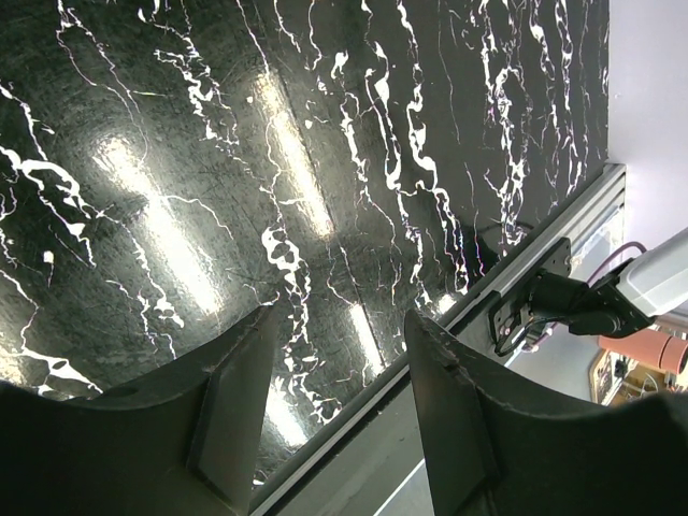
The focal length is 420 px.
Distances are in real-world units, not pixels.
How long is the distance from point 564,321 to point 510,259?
0.345 feet

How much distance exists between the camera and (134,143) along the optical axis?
0.244 metres

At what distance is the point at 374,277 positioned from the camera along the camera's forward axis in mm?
395

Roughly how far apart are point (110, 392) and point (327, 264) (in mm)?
288

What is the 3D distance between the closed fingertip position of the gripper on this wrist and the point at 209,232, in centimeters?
16.8

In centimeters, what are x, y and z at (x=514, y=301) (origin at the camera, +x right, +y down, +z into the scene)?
(22.3, 5.2, 55.3)

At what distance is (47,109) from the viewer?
0.707 feet

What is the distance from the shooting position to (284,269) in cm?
33.0

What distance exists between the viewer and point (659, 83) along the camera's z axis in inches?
23.67

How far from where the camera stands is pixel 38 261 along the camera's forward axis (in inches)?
8.98

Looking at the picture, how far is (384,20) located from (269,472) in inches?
15.54

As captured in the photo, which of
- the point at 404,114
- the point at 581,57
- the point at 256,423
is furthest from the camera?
the point at 581,57

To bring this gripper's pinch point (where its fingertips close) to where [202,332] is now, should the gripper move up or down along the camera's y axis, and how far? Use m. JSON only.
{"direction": "down", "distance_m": 0.031}

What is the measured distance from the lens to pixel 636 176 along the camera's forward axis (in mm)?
706

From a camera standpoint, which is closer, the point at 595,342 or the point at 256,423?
the point at 256,423

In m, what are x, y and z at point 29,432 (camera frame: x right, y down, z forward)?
(-0.029, 0.016, 0.038)

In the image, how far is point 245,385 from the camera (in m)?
0.103

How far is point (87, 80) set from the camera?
0.223 m

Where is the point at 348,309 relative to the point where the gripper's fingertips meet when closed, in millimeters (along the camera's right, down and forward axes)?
(5, 24, 234)

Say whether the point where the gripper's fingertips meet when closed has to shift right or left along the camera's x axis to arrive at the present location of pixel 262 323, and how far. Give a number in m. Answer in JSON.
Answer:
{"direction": "left", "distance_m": 0.022}

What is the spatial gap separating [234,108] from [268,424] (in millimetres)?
253

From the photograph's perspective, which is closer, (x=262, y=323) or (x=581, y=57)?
(x=262, y=323)

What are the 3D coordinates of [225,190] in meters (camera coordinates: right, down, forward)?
(-0.082, -0.049, 0.285)

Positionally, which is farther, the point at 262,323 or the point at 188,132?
the point at 188,132

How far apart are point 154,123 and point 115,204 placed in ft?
0.176

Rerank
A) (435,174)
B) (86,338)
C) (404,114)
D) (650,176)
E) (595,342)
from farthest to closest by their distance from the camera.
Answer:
(595,342) → (650,176) → (435,174) → (404,114) → (86,338)

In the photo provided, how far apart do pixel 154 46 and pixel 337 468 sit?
0.395 metres
